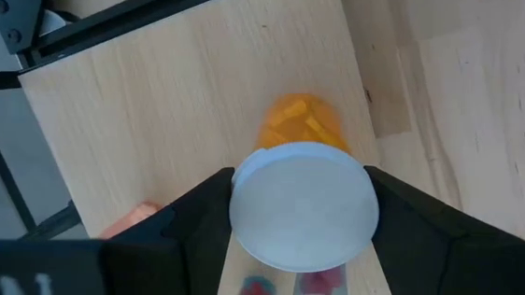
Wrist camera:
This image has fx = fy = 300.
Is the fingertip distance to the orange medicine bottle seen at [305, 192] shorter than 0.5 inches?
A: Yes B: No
B
